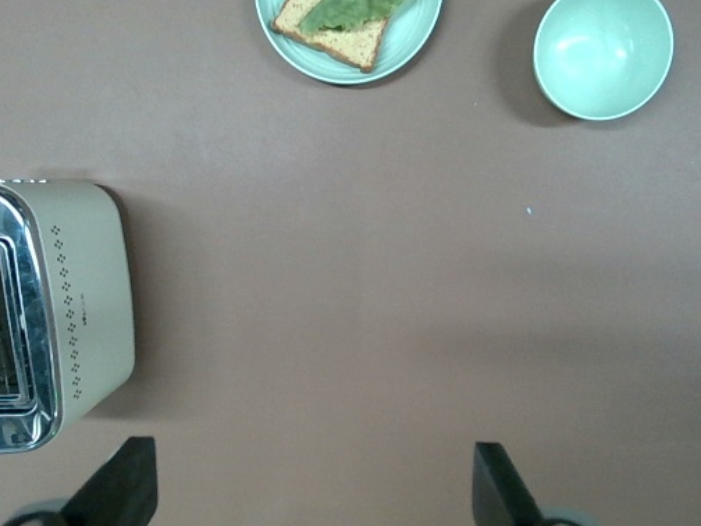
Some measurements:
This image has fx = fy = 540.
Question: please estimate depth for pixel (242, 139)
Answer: Pixel (242, 139) sits about 0.613 meters away.

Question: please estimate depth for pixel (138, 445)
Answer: Pixel (138, 445) sits about 0.142 meters away.

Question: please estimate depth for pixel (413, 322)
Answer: Pixel (413, 322) sits about 0.634 meters away.

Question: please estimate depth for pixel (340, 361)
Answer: Pixel (340, 361) sits about 0.645 meters away.

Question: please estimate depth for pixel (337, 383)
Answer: Pixel (337, 383) sits about 0.650 meters away.

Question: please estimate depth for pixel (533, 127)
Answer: Pixel (533, 127) sits about 0.595 meters away.

